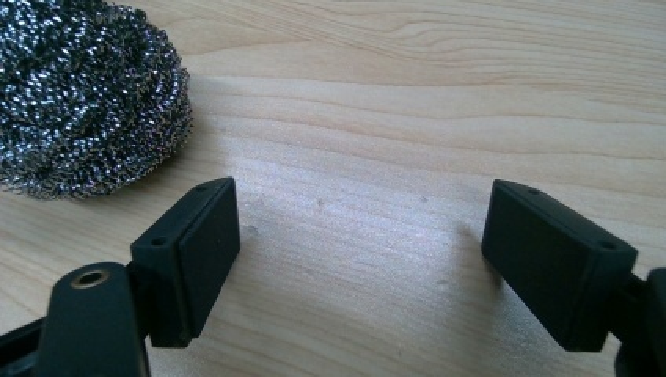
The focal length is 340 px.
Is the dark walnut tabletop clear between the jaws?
It's clear, but the wood is light, not dark.
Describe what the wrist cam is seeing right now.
A shiny silver ball of coiled metal, like a steel scrubber, sits at the upper left on a light wood-grain surface. Two black gripper fingers reach in from the lower left and right. They are open with nothing between them.
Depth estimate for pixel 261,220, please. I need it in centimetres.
About 11.3 cm from the camera.
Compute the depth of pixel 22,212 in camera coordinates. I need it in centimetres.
Its depth is about 11.2 cm.
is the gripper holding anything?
No, the jaws are open and empty.
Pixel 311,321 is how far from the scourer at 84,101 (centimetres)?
My estimate is 8.3 cm.
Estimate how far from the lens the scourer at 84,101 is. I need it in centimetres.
About 8.3 cm.
